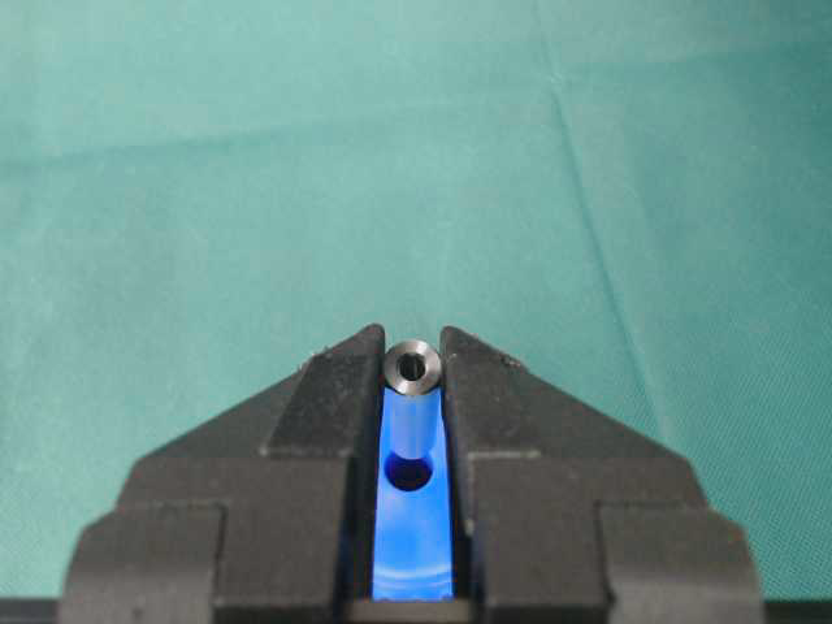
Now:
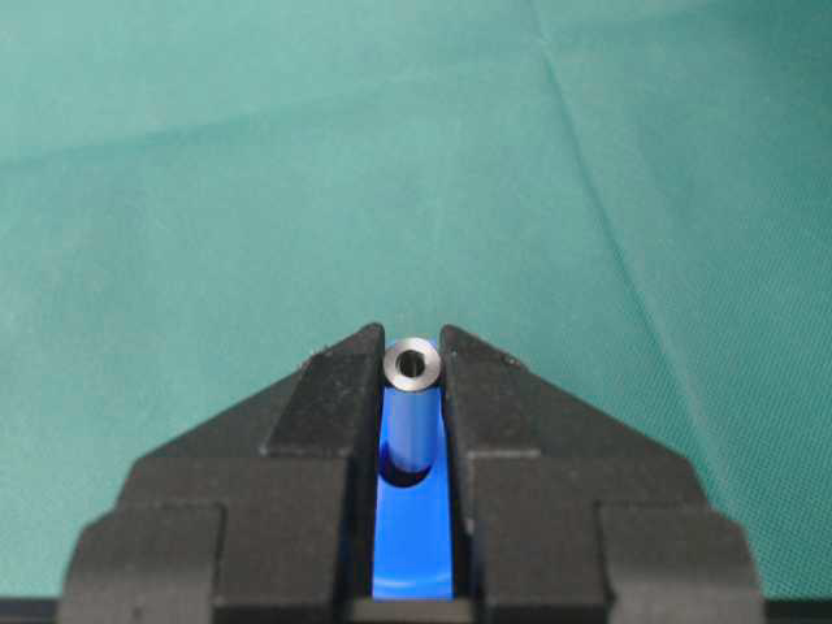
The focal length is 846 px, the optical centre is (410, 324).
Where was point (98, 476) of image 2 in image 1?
[127, 458]
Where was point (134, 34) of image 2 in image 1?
[172, 42]
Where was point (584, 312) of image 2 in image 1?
[574, 336]
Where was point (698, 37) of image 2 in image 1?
[696, 84]
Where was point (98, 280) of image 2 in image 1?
[131, 276]
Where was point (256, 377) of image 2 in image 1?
[274, 376]
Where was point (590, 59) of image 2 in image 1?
[596, 98]
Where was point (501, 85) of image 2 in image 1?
[511, 117]
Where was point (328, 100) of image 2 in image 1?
[351, 120]
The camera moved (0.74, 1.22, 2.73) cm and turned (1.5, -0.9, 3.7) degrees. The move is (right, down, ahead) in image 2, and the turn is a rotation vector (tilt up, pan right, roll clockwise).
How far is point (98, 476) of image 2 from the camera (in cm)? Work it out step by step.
Same point in image 1: (127, 458)
Lens distortion: small
Corrected for the turn = (127, 458) rotated by (-1.5, 0.9, -3.7) degrees = (150, 498)
Disparity in x = 150 - 98 = 52 px
Pixels from centre = 150 - 410 = -260 px
Depth = (focal length × move right - pixels from centre × move ahead) / disparity = (846 × 0.74 - (-260) × 2.73) / 52 = (626.04 - (-709.8)) / 52 = 1335.84 / 52 = 25.7 cm
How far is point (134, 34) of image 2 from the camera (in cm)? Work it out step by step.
Same point in image 1: (172, 42)
Lens distortion: small
Corrected for the turn = (172, 42) rotated by (-1.5, 0.9, -3.7) degrees = (171, 83)
Disparity in y = 83 - 34 = 49 px
Pixels from centre = 83 - 324 = -241 px
Depth = (focal length × move down - pixels from centre × move ahead) / disparity = (846 × 1.22 - (-241) × 2.73) / 49 = (1032.12 - (-657.93)) / 49 = 1690.05 / 49 = 34.5 cm
